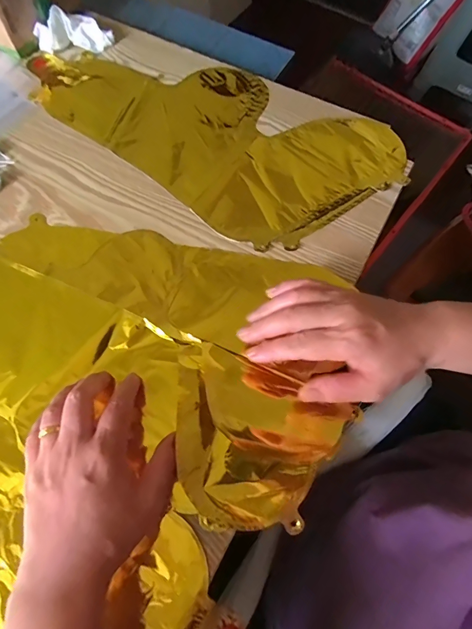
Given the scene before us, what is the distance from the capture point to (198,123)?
1.485 feet

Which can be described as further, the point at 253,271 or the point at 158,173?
the point at 158,173

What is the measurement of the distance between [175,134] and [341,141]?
195 mm

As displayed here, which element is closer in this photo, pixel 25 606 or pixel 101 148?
pixel 25 606

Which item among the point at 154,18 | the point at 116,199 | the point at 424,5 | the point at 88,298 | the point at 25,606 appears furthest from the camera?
the point at 424,5

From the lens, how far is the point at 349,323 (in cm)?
27.3

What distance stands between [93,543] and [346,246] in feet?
1.071

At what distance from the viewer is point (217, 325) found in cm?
34.8

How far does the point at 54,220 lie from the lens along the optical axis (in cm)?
39.6

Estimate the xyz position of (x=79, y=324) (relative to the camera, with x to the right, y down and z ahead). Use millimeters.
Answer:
(-143, 9, 347)

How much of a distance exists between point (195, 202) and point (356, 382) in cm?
24.9

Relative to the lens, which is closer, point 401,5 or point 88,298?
point 88,298

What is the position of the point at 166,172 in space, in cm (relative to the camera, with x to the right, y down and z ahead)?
(-7.8, -15.9, 42.6)

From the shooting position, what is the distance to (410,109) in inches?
33.72

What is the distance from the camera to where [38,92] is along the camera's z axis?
1.548 ft

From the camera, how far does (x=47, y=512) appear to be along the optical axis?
0.783 feet

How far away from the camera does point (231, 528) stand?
28.6cm

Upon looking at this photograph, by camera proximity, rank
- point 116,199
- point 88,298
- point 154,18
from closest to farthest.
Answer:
1. point 88,298
2. point 116,199
3. point 154,18

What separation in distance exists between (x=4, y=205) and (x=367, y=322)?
1.254 feet

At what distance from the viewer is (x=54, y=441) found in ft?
0.869

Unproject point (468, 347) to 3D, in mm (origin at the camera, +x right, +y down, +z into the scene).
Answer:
(181, 25, 295)

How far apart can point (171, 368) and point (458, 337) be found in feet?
0.767

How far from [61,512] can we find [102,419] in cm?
6.1
